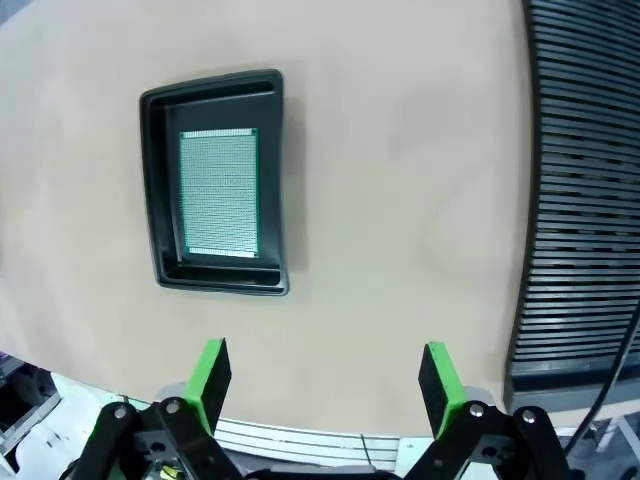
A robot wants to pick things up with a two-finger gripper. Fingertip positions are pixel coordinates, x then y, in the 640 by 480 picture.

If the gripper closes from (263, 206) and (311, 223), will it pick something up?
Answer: Yes

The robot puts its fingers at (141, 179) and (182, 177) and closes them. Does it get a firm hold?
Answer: Yes

